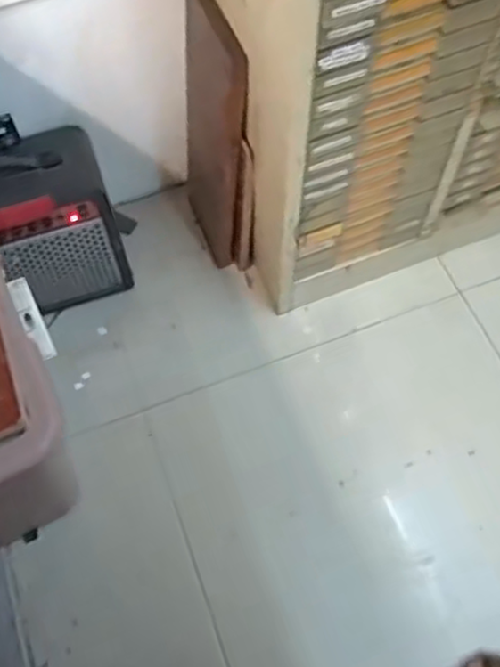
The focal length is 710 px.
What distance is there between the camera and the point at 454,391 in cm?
120.9

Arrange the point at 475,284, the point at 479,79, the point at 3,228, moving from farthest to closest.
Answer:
the point at 475,284
the point at 3,228
the point at 479,79

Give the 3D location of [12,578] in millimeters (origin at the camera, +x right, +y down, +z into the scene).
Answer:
(-361, 368, 1095)

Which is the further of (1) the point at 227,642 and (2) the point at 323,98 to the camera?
(1) the point at 227,642

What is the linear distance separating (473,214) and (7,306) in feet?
2.562

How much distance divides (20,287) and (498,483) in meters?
0.790

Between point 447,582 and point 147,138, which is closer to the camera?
point 447,582

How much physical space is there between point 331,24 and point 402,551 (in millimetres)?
791

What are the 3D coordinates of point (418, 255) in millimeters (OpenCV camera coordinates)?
(298, -142, 1270)

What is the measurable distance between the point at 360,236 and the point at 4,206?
0.574 metres

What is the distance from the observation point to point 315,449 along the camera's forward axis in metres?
1.174

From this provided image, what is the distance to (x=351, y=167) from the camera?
95.3cm

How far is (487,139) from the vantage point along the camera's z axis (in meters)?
1.003

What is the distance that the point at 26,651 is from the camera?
1.064m

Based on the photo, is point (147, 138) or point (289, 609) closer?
point (289, 609)

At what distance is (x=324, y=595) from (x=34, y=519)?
1.497 ft

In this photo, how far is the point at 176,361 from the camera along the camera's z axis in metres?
1.274

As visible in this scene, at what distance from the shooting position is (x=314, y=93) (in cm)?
77.7

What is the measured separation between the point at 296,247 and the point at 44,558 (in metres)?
0.615

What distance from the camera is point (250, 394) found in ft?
3.924

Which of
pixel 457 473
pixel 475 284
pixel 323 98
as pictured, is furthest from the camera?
pixel 475 284

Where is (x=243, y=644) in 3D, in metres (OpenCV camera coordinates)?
(-0.011, 0.446, 1.075)

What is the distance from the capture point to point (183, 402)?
3.944 ft
